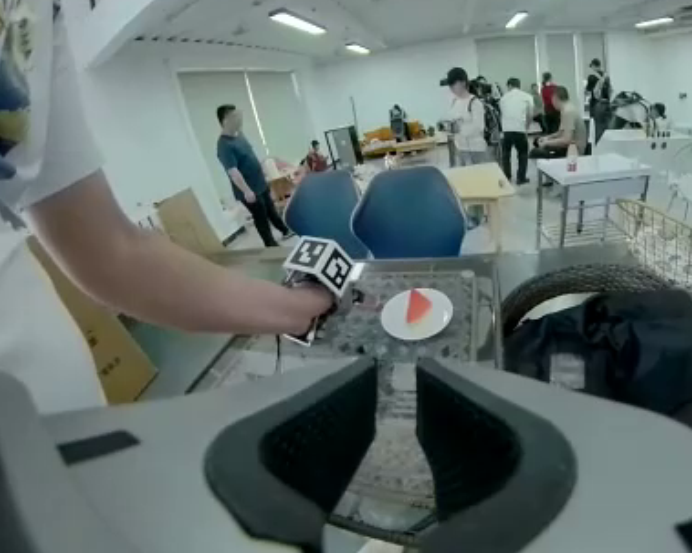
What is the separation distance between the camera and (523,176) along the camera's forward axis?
2.836 meters

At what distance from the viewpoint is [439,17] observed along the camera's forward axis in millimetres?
2963

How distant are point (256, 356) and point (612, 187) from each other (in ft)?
6.621

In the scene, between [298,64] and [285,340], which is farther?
[298,64]

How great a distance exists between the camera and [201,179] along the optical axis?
11.057 ft

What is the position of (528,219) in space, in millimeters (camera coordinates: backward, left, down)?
(-2294, -1795, -520)

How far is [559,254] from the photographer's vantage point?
1.395m

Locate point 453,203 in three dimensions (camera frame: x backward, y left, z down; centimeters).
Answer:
(-88.0, -37.2, -25.1)

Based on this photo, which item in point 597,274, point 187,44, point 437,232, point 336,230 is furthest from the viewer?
point 187,44

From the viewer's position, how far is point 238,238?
3895 mm

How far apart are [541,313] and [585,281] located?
0.462 feet

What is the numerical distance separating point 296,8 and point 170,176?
8.296 feet

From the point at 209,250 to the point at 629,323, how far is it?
380.7 centimetres

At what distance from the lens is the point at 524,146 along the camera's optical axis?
260.1cm

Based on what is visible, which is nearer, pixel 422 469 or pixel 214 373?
pixel 422 469

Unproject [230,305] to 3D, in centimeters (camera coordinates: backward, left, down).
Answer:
(-34.5, 14.3, 3.8)

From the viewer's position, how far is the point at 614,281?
0.453 m

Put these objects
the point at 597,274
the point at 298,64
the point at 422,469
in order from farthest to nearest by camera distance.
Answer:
the point at 298,64 → the point at 597,274 → the point at 422,469

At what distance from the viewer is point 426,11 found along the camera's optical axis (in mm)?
2776

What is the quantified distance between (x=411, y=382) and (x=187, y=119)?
3.953 meters

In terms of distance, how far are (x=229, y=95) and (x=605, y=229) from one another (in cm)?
490.0

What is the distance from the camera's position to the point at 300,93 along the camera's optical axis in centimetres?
480.1

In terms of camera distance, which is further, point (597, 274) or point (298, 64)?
point (298, 64)
